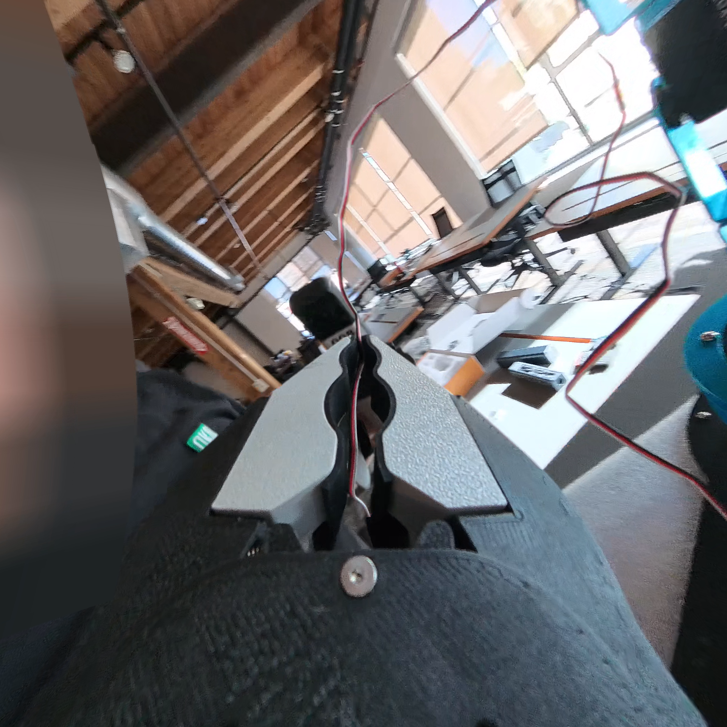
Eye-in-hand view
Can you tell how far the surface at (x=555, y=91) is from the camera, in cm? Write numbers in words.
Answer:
three hundred nineteen centimetres
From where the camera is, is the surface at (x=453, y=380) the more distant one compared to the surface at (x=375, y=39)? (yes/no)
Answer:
no
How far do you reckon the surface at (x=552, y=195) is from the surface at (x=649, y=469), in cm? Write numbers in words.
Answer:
three hundred eighty-five centimetres
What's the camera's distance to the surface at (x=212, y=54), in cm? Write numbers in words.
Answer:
two hundred fifty-one centimetres
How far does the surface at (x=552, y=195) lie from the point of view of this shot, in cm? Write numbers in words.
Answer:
three hundred thirteen centimetres
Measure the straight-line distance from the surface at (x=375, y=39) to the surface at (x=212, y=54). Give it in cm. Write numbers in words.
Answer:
two hundred fifty-one centimetres
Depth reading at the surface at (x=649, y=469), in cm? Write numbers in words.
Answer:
twenty-one centimetres
